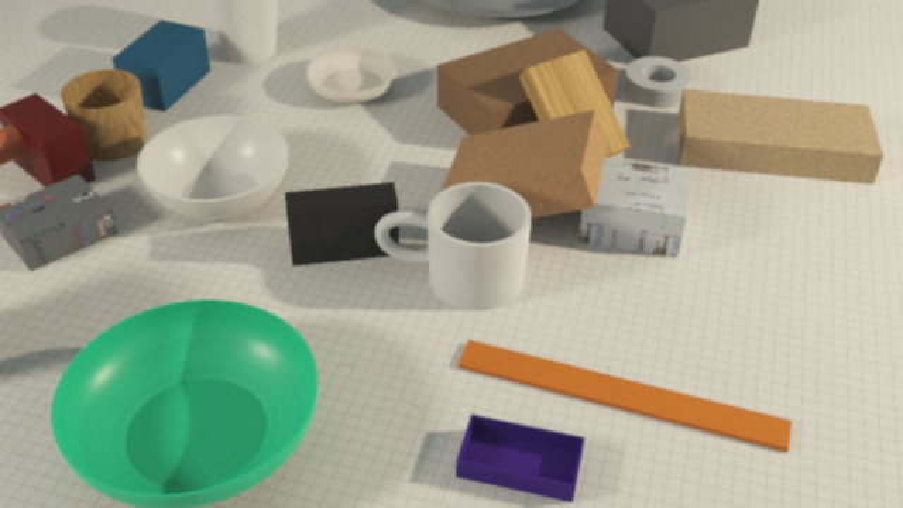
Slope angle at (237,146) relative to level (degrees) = 55
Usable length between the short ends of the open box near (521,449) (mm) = 69
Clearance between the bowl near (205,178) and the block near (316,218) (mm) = 28
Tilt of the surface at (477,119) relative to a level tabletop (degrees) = 90
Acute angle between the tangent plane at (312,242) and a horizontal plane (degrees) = 90
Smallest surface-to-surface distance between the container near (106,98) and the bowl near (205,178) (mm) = 41
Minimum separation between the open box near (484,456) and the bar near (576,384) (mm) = 43
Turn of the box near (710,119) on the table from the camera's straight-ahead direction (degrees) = 82
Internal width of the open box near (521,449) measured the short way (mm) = 35
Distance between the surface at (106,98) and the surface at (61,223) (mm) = 174
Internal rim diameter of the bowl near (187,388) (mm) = 155
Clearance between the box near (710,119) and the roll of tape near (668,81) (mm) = 17
